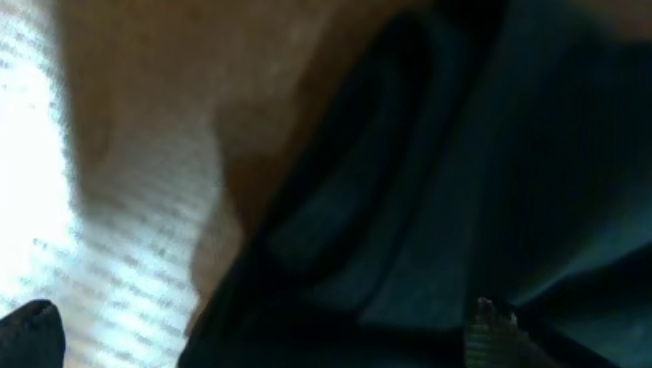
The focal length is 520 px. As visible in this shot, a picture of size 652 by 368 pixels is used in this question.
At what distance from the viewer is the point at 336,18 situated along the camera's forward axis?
112 mm

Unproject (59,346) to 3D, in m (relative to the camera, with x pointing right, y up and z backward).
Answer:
(-0.050, -0.030, -0.094)

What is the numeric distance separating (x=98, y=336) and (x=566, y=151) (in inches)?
4.77

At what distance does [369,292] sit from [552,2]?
0.224ft

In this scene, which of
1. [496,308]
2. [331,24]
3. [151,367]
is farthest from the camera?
[151,367]

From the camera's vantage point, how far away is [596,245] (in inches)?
4.74

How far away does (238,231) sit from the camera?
130 mm

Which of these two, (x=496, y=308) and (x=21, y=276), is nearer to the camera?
(x=496, y=308)

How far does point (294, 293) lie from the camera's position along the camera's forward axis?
0.11 m

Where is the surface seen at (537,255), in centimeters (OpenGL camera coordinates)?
(4.4, -1.5, -11.7)

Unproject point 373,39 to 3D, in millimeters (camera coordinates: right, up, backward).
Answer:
(10, 32, -116)

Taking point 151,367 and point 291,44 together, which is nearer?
point 291,44

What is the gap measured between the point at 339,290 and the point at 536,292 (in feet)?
0.14

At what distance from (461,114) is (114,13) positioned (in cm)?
7.3

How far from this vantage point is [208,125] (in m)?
0.12

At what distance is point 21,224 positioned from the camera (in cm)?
11.6

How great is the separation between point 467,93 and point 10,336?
8.9cm

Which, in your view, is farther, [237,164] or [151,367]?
[151,367]

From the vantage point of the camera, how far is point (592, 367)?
0.07 meters

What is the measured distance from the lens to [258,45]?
110mm

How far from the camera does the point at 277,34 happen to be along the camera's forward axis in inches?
4.33

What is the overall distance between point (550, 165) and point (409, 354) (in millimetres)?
51

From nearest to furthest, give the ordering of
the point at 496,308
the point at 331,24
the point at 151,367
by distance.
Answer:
the point at 496,308
the point at 331,24
the point at 151,367
